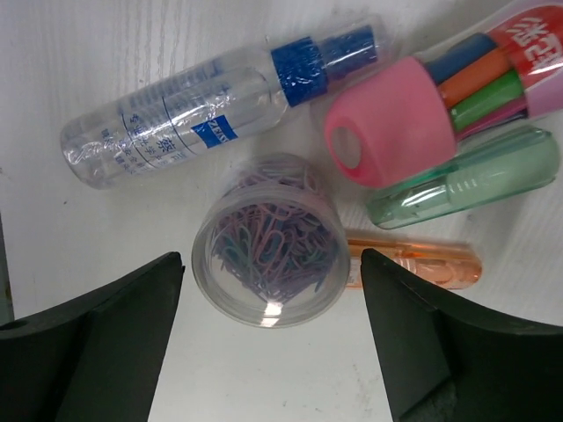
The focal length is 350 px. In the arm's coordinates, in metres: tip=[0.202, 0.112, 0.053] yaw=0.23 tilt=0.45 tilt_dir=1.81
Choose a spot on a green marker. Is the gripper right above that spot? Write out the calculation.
Green marker: at (466, 176)
Where the gripper would land: (271, 258)
Error right in the picture ≈ 0.088 m
Error up in the picture ≈ 0.030 m
Picture right, in the arm's axes = (cos(yaw), sin(yaw)) = (cos(0.23), sin(0.23)) = (0.974, 0.228)
Picture up, in the arm's axes = (-sin(yaw), cos(yaw)) = (-0.228, 0.974)
Move = error right × picture right + error up × picture up = 0.088 × (0.974, 0.228) + 0.030 × (-0.228, 0.974) = (0.079, 0.049) m
New position = tip + move = (0.202, 0.112) + (0.079, 0.049) = (0.281, 0.161) m
Distance to move = √(0.079² + 0.049²) = 0.093 m
Lined up (within 0.02 m)? 0.093 ≥ 0.02, so no
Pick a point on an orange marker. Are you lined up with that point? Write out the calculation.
Orange marker: at (422, 265)
Where the gripper would land: (271, 258)
Error right in the picture ≈ 0.076 m
Error up in the picture ≈ -0.018 m
Picture right, in the arm's axes = (cos(yaw), sin(yaw)) = (cos(0.23), sin(0.23)) = (0.974, 0.228)
Picture up, in the arm's axes = (-sin(yaw), cos(yaw)) = (-0.228, 0.974)
Move = error right × picture right + error up × picture up = 0.076 × (0.974, 0.228) + (-0.018) × (-0.228, 0.974) = (0.078, 0.000) m
New position = tip + move = (0.202, 0.112) + (0.078, 0.000) = (0.280, 0.112) m
Distance to move = √(0.078² + 0.000²) = 0.078 m
Lined up (within 0.02 m)? 0.078 ≥ 0.02, so no
